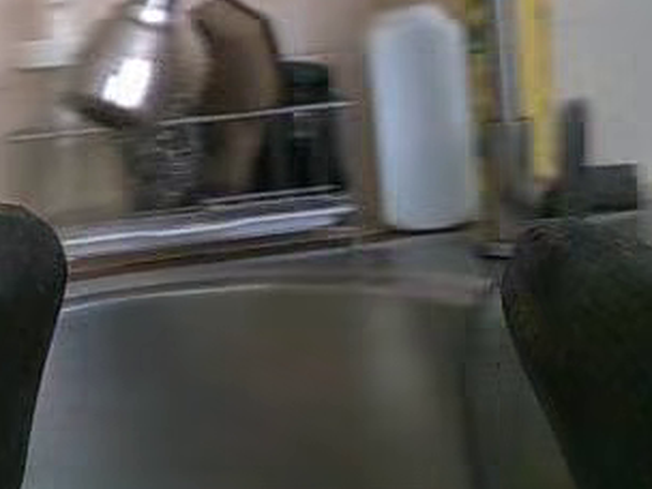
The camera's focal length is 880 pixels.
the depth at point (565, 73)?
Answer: I'd say 59.0 centimetres.
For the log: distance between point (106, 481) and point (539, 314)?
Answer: It comes to 42.2 centimetres.
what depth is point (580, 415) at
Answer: Somewhere near 9.2 centimetres.
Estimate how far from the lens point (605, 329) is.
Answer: Somewhere near 8.6 centimetres.
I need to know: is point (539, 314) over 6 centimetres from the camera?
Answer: Yep
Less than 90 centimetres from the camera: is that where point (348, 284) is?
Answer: Yep
